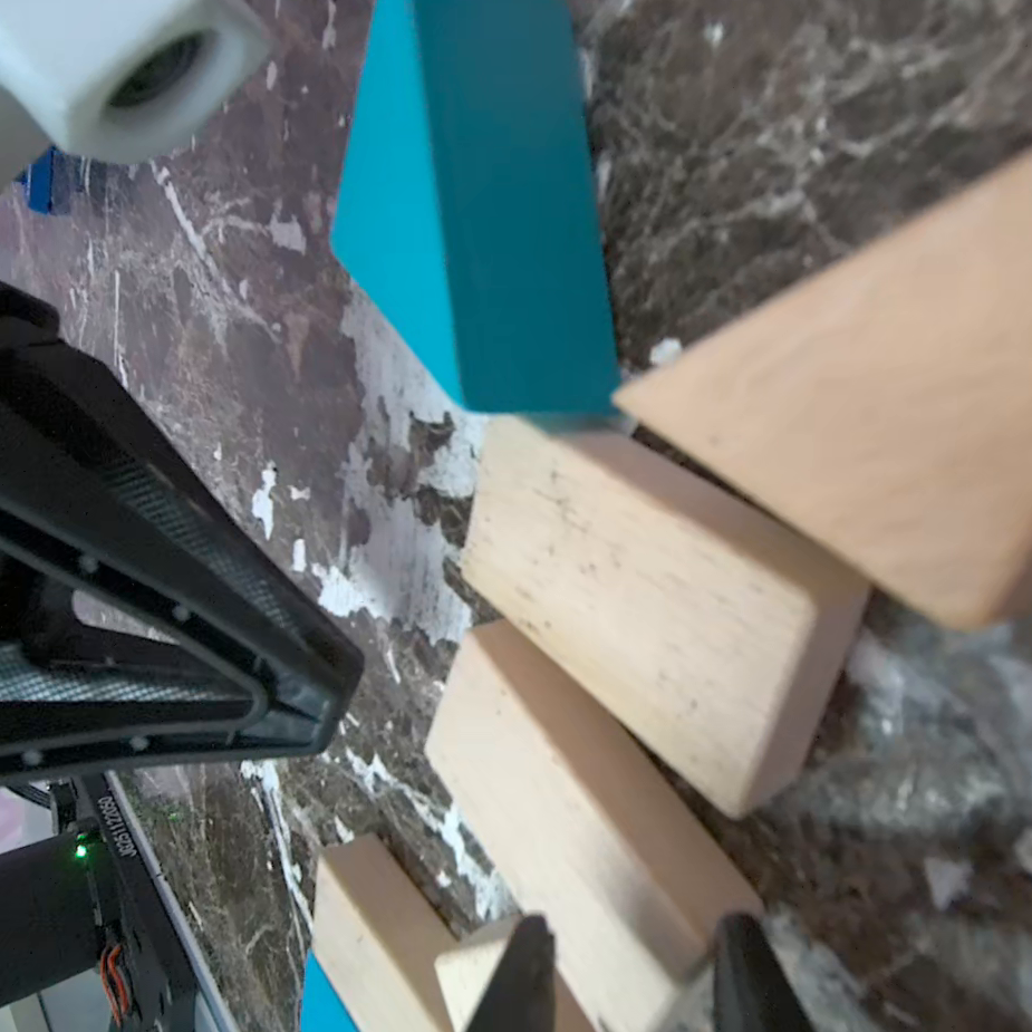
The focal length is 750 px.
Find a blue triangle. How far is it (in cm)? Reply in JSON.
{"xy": [469, 211], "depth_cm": 9.5}
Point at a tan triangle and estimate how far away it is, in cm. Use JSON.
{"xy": [944, 402], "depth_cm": 5.3}
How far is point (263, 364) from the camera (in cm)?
20.4
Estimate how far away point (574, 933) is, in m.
0.11
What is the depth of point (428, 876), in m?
0.17
